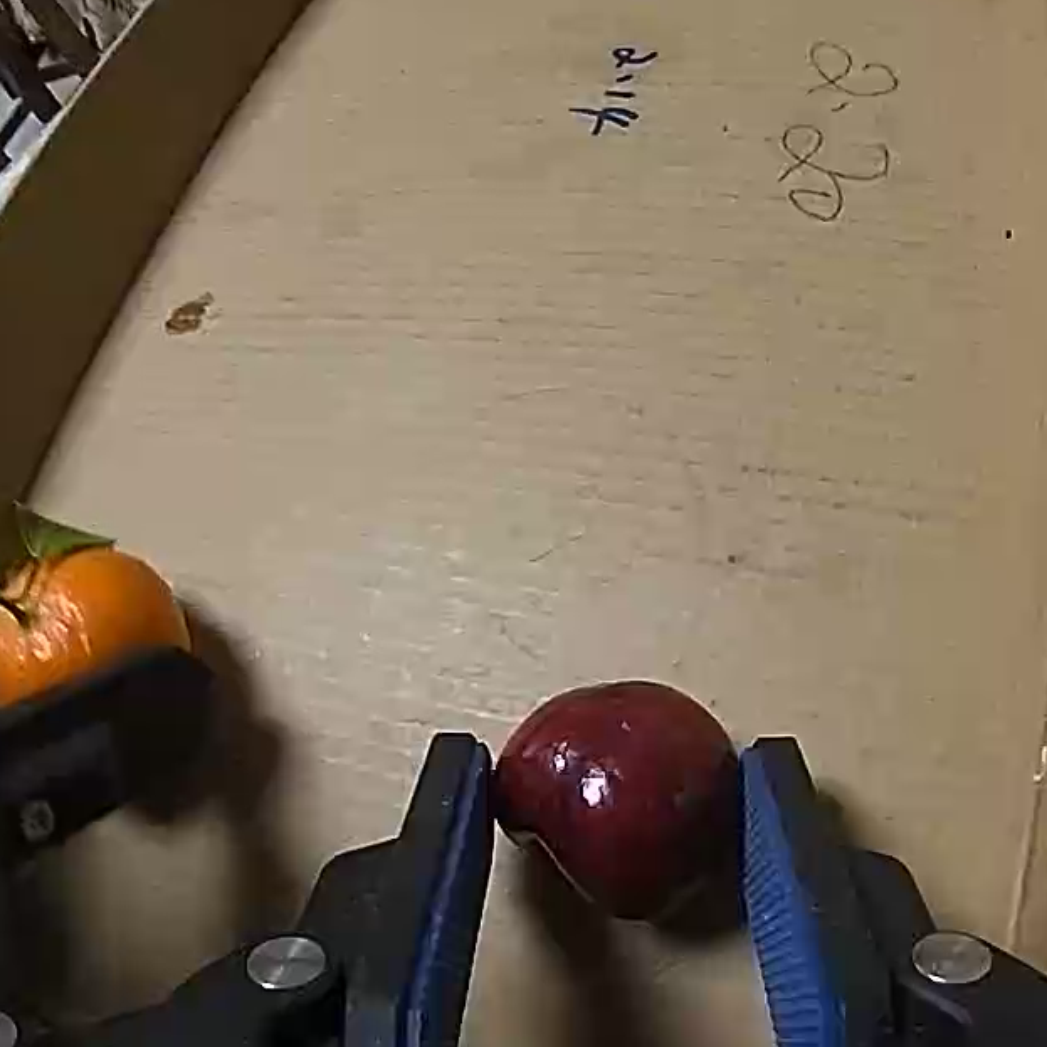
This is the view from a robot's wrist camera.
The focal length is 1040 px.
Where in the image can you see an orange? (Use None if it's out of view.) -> [74, 612]
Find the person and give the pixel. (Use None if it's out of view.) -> None
